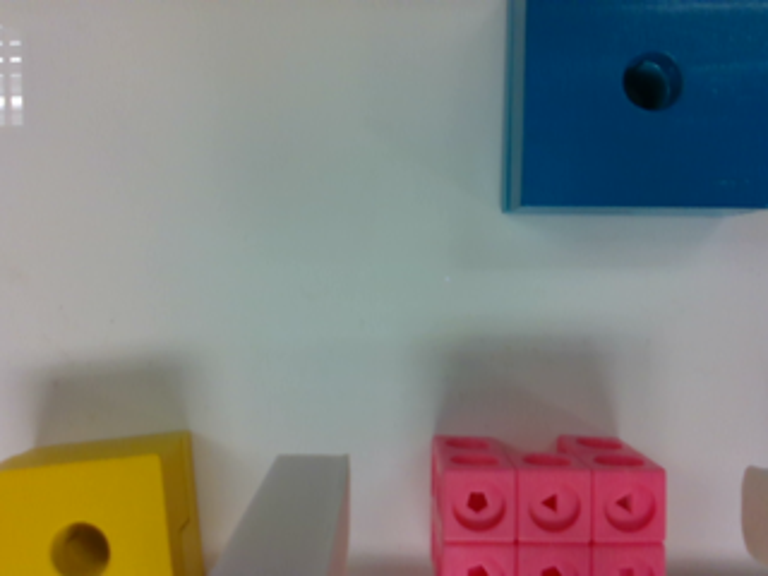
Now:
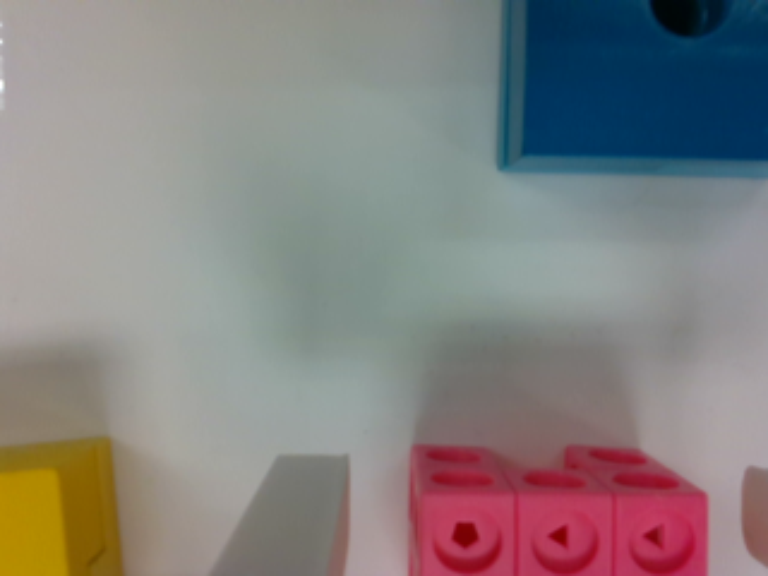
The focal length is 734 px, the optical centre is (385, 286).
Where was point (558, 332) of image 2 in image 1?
[551, 342]
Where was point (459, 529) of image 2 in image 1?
[472, 497]
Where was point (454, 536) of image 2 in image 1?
[469, 503]
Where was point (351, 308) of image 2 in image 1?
[383, 324]
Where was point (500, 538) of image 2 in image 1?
[504, 505]
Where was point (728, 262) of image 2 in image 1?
[689, 285]
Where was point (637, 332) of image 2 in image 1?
[615, 342]
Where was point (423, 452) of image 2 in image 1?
[443, 440]
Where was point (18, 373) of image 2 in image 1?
[114, 379]
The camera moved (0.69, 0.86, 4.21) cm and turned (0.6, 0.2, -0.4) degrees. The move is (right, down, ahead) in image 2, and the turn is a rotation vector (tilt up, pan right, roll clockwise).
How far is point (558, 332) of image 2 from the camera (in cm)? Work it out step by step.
Match in image 1: (551, 342)
Lens distortion: small
Corrected for the turn = (551, 342) rotated by (-0.6, -0.2, 0.4) degrees = (548, 351)
Shift in y = 351 - 332 = 19 px
Pixels from centre = 351 - 286 = 65 px
Depth = (focal length * move down - pixels from centre * move ahead) / shift = (734 * 0.86 - 65 * 4.21) / 19 = (631.24 - 273.65) / 19 = 357.59 / 19 = 18.8 cm
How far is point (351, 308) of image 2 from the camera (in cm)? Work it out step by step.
Match in image 1: (383, 324)
Lens distortion: small
Corrected for the turn = (383, 324) rotated by (-0.6, -0.2, 0.4) degrees = (380, 332)
Shift in x = 380 - 351 = 29 px
Pixels from centre = 380 - 385 = -5 px
Depth = (focal length * move right - pixels from centre * move ahead) / shift = (734 * 0.69 - (-5) * 4.21) / 29 = (506.46 - (-21.05)) / 29 = 527.51 / 29 = 18.2 cm
